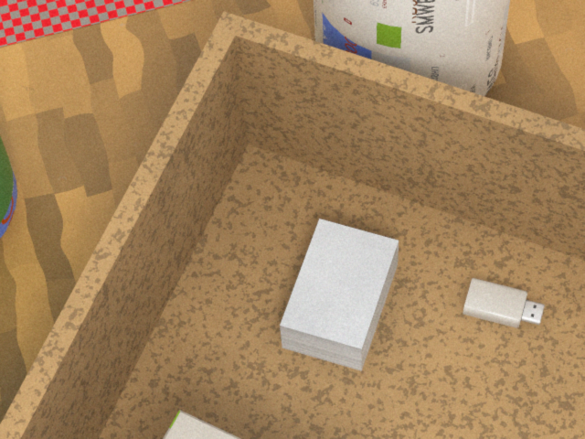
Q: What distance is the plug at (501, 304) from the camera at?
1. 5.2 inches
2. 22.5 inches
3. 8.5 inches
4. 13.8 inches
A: 2
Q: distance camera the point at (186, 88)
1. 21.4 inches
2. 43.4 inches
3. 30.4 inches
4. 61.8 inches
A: 1
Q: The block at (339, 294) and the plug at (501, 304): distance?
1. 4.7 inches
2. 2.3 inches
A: 2
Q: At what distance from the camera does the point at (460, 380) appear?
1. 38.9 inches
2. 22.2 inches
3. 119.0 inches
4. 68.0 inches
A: 2
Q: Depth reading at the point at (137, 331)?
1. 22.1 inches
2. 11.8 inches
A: 1
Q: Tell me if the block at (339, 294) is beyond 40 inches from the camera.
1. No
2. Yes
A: 1
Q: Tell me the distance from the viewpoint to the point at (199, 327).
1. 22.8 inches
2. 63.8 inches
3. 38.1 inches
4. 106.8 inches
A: 1
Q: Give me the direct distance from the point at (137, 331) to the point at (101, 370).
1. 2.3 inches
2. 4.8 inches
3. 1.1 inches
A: 3
